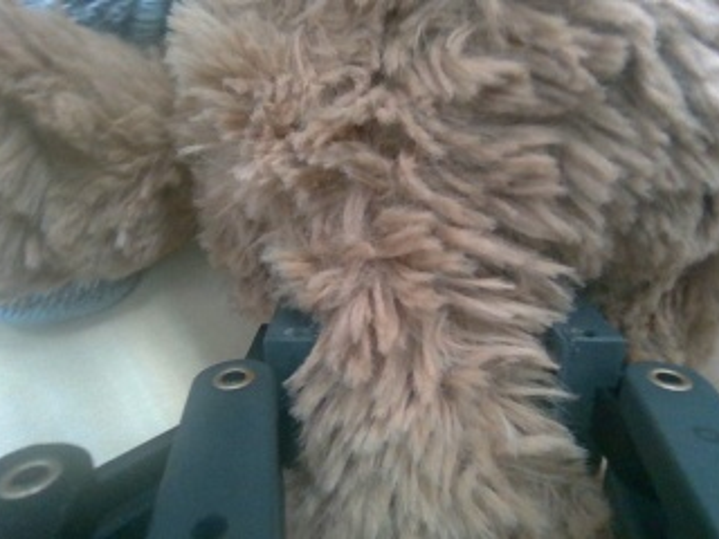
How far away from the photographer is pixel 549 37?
0.07 m

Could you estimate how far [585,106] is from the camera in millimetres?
69

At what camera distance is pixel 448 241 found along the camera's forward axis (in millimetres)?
72

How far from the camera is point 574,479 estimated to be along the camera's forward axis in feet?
0.23

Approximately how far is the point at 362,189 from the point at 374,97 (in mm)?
14

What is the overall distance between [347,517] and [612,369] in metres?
0.04

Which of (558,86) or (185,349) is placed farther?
(185,349)

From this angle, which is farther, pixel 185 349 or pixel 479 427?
pixel 185 349

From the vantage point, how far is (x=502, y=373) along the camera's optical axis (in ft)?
0.23

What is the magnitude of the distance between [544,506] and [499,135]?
2.15 inches

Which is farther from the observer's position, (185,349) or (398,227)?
(185,349)

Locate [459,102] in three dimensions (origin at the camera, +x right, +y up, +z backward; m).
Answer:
(0.015, 0.024, -0.070)

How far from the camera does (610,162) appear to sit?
69 millimetres

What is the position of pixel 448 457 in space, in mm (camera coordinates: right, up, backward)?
(12, -26, -68)

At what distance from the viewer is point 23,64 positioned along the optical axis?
0.09 metres

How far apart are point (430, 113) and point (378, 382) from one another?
0.131 feet

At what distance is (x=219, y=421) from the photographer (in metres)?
0.06

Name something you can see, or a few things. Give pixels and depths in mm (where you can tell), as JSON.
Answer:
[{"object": "ribbed bluish hem", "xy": [48, 297]}, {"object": "brown plush limb", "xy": [414, 337], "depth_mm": 71}]
